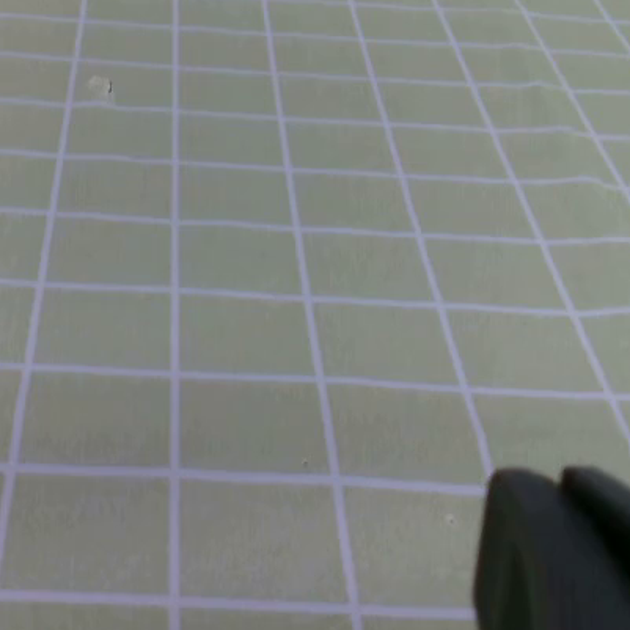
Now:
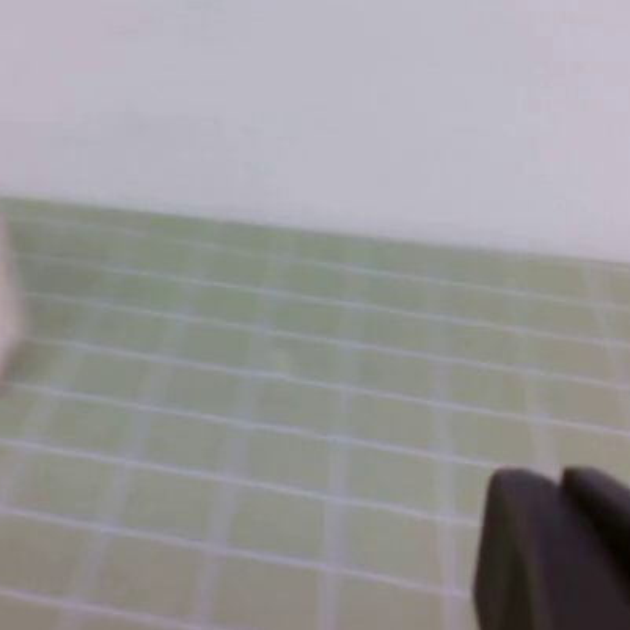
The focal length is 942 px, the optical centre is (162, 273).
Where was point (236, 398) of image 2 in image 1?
[50, 131]
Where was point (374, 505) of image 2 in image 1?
[214, 224]
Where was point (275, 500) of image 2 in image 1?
[101, 230]
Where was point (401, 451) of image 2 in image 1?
[241, 169]
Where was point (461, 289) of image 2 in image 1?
[297, 7]
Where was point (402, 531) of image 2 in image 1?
[246, 247]
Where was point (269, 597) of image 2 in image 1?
[99, 328]
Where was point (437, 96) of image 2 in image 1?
out of view
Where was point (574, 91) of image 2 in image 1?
out of view
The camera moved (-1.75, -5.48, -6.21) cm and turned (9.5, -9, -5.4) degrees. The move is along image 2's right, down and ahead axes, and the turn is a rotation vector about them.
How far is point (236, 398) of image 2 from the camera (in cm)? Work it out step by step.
In image 1: (50, 131)
Lens distortion: small
Corrected for the turn = (50, 131) rotated by (-9.5, 9, 5.4) degrees = (205, 286)
Shift in y = 286 - 398 = -112 px
Pixels from centre = 286 - 273 = 13 px
Depth = (focal length * move down - pixels from centre * move ahead) / shift = (942 * (-5.48) - 13 * (-6.21)) / (-112) = (-5162.16 - (-80.73)) / (-112) = -5081.43 / (-112) = 45.4 cm
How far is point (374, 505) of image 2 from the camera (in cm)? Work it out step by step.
In image 1: (214, 224)
Lens distortion: small
Corrected for the turn = (214, 224) rotated by (-9.5, 9, 5.4) degrees = (363, 394)
Shift in y = 394 - 505 = -111 px
Pixels from centre = 394 - 273 = 121 px
Depth = (focal length * move down - pixels from centre * move ahead) / shift = (942 * (-5.48) - 121 * (-6.21)) / (-111) = (-5162.16 - (-751.41)) / (-111) = -4410.75 / (-111) = 39.7 cm
